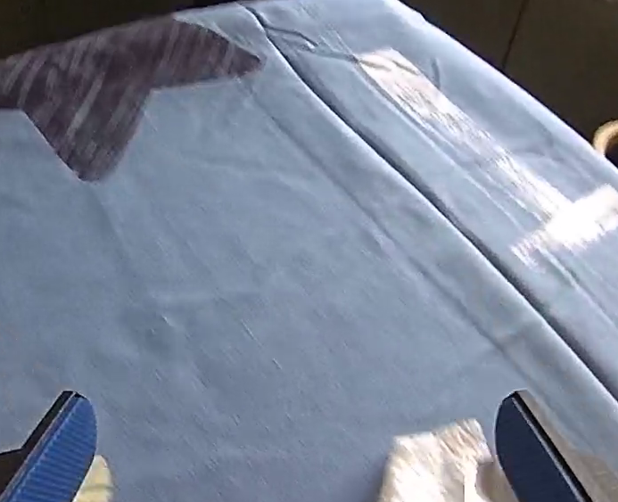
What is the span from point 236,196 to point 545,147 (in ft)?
0.692

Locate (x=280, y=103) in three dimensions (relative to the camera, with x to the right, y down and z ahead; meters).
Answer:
(-0.017, -0.090, 0.327)

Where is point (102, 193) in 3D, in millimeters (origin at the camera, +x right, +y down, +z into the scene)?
(-105, -30, 264)

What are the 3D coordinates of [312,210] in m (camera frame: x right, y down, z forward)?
(0.002, -0.020, 0.274)

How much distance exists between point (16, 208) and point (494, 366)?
0.241 meters

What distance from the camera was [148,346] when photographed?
212 millimetres

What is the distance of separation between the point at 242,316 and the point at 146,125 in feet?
0.454

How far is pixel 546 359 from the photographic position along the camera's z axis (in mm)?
231

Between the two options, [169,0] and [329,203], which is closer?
[329,203]

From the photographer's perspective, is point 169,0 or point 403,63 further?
point 169,0

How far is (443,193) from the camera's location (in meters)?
0.296

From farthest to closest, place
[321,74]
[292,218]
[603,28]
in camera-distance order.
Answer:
[603,28], [321,74], [292,218]

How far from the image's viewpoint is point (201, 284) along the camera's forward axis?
0.236 meters

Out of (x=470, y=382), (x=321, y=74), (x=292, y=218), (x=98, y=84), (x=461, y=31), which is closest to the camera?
(x=470, y=382)

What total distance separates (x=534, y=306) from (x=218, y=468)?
16.6 centimetres

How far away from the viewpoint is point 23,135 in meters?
0.280

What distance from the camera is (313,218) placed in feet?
0.889

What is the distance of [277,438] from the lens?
7.66 inches

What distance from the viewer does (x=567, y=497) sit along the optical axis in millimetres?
77

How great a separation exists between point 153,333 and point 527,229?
7.98 inches

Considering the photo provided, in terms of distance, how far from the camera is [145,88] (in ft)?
1.037

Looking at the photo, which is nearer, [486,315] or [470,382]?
[470,382]

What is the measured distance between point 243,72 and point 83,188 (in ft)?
0.436
